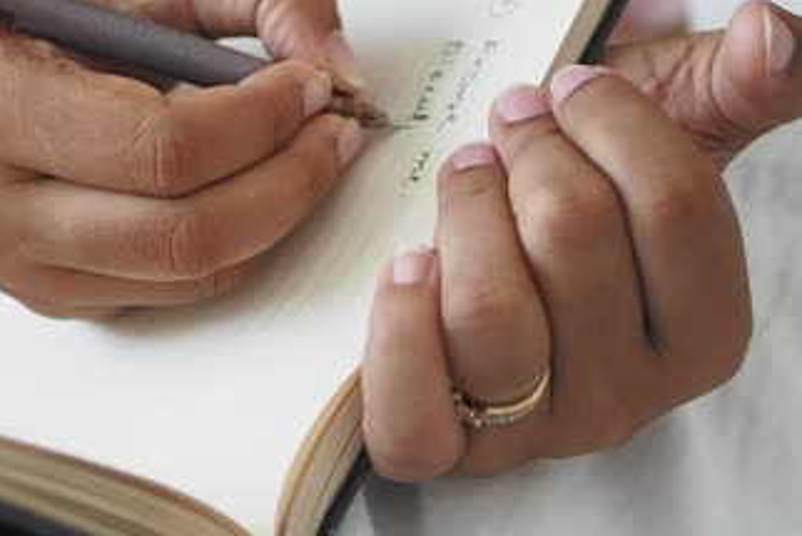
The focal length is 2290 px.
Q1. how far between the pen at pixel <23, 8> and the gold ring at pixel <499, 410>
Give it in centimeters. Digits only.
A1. 13.3

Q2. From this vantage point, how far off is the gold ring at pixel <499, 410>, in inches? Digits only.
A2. 17.4

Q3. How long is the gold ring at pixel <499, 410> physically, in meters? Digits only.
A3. 0.018

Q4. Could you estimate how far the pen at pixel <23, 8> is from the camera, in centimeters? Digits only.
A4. 48.6

